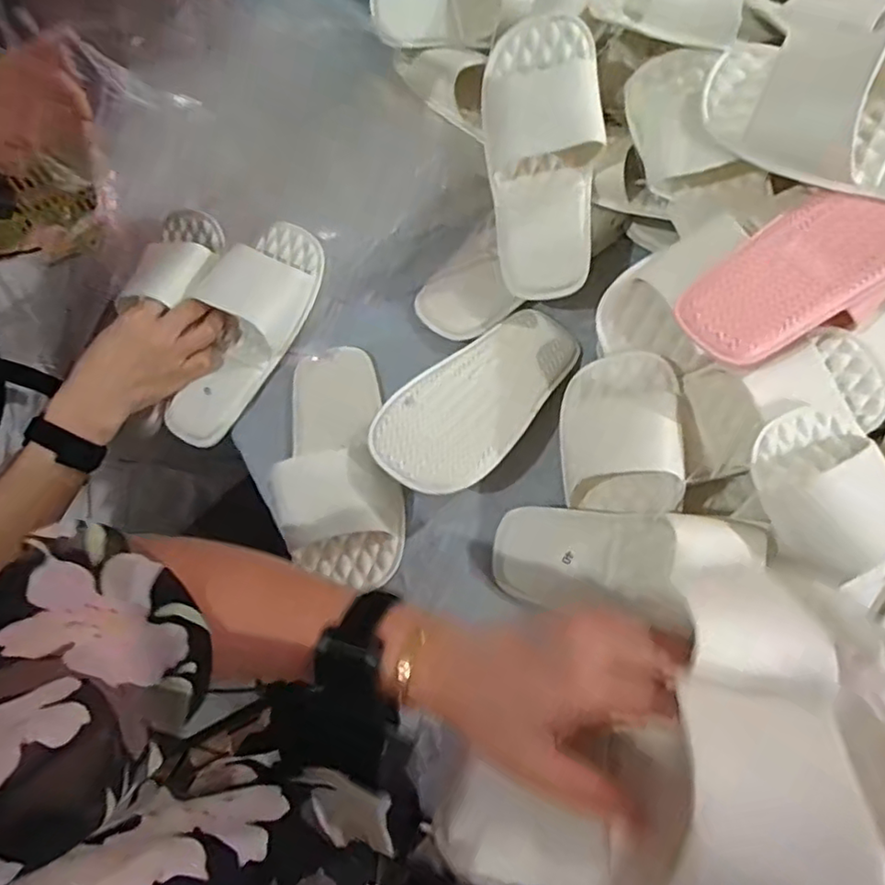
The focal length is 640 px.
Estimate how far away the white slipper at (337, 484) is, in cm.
55.9
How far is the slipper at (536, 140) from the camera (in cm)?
58.9
